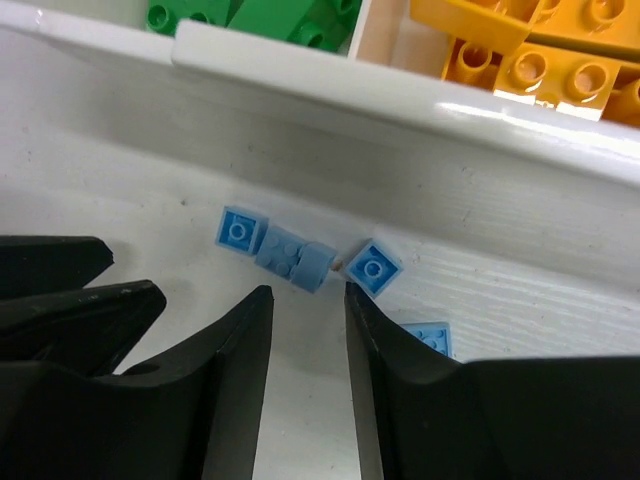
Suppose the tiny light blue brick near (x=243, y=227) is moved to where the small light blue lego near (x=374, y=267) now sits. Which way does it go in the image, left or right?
right
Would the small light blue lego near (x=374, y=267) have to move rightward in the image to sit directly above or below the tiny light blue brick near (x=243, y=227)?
no
